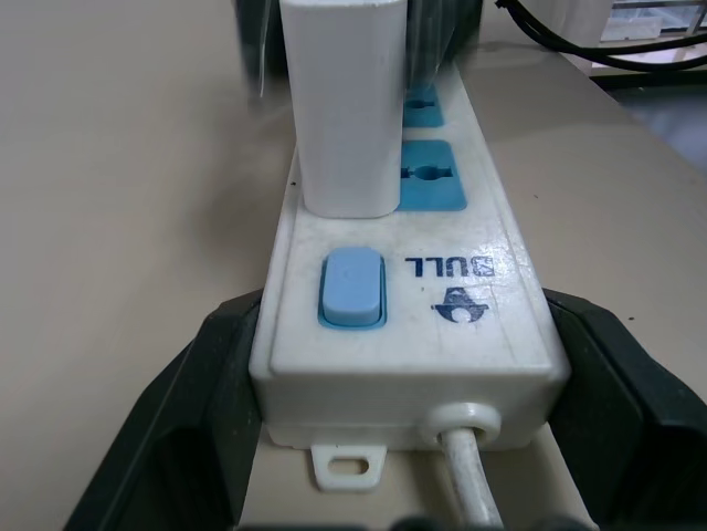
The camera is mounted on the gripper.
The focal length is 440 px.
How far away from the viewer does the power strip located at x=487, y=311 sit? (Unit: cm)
8.3 cm
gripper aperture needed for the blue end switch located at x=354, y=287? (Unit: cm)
1.3 cm
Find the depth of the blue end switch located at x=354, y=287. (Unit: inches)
3.3 in
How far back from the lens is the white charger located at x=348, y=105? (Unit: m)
0.083 m
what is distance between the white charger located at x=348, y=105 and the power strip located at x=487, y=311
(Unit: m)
0.047 m
